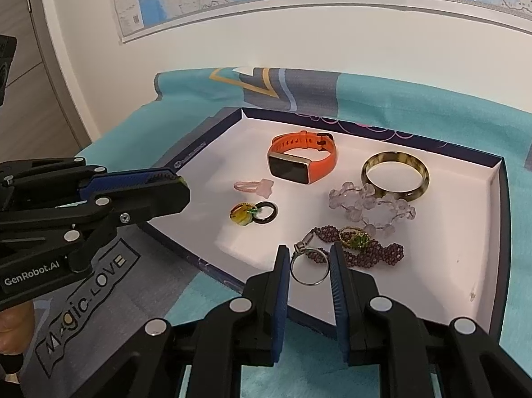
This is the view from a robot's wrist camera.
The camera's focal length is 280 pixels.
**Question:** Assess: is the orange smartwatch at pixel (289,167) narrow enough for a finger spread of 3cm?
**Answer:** No.

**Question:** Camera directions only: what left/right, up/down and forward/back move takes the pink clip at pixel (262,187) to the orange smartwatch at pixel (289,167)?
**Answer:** Right by 2.5cm, then up by 1.8cm, then forward by 0.0cm.

